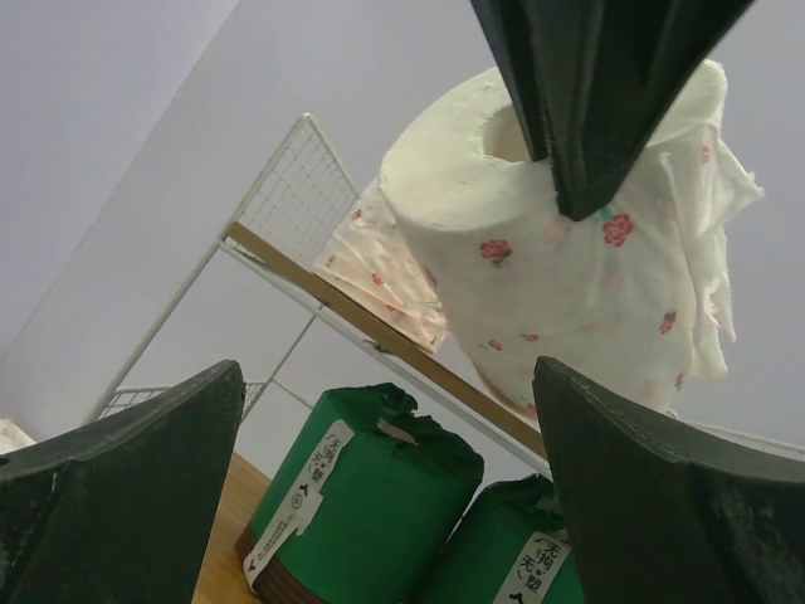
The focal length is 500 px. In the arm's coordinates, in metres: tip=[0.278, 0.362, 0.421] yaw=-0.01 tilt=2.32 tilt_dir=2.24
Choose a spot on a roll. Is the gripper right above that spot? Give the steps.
Roll: at (372, 487)
Spot straight below the gripper: (385, 369)
Offset right in the picture ≈ 0.027 m (measured in the arm's xy plane; from this camera angle, the point appears left of the landing spot)
Offset up in the picture ≈ 0.123 m (measured in the arm's xy plane; from this camera angle, the point appears below the landing spot)
Picture right, in the arm's axes = (cos(yaw), sin(yaw)) = (cos(-0.01), sin(-0.01)) = (1.000, -0.010)
Picture up, in the arm's axes = (-sin(yaw), cos(yaw)) = (0.010, 1.000)
Move = offset right × picture right + offset up × picture up = 0.027 × (1.000, -0.010) + 0.123 × (0.010, 1.000) = (0.028, 0.123) m
Target = tip + move = (0.278, 0.362) + (0.028, 0.123) = (0.306, 0.485) m
Distance to move = √(0.028² + 0.123²) = 0.126 m
Lined up (within 0.02 m)? 0.126 ≥ 0.02, so no
